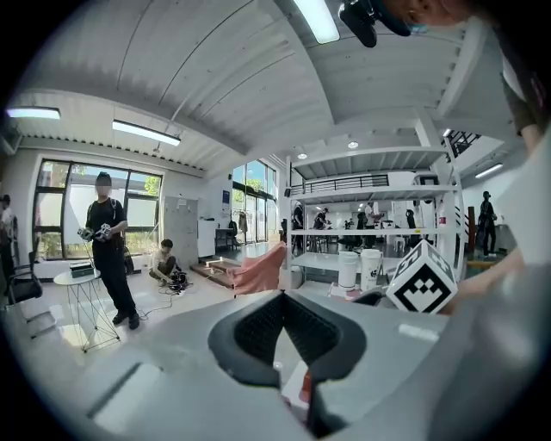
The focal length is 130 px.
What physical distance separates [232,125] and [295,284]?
290.3 centimetres

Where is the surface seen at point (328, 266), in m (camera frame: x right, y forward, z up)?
(0.546, 1.358, -0.483)

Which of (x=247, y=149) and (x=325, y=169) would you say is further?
(x=247, y=149)

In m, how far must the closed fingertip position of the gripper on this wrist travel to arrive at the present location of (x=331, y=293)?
0.575

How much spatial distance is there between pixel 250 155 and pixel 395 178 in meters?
6.339

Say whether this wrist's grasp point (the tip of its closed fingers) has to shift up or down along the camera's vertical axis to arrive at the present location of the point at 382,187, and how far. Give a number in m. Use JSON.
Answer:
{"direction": "up", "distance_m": 0.410}

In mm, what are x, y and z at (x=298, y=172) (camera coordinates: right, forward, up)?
(265, 1741, 713)

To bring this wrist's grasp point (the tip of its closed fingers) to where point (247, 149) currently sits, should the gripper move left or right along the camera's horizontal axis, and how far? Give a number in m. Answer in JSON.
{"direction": "left", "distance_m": 0.714}

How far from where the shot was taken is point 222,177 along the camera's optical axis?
13.983ft

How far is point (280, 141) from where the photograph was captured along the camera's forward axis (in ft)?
7.245

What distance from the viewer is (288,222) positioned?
151.7cm

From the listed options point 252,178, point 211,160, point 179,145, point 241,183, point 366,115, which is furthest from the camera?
point 252,178

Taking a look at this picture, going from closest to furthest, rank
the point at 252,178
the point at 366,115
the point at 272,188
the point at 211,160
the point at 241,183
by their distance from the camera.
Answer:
1. the point at 366,115
2. the point at 211,160
3. the point at 241,183
4. the point at 252,178
5. the point at 272,188

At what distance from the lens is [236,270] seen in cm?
144.5

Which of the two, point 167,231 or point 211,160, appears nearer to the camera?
point 167,231

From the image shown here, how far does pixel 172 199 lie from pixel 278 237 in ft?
14.573

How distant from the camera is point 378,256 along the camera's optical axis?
454 mm

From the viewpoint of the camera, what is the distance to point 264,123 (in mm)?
1911

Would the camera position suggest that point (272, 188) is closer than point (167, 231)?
No

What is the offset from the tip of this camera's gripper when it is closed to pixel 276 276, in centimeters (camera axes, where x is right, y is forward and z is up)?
(-4.1, 144.4, -61.9)

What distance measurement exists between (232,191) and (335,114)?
13.355 feet

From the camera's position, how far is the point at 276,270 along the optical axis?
1538mm

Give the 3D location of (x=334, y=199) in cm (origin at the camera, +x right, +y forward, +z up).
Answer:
(71.1, 158.7, 31.0)

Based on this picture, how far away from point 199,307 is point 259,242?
4708 mm

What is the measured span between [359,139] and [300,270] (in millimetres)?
6439

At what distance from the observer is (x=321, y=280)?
204.4 cm

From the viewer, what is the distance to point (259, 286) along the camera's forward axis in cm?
146.6
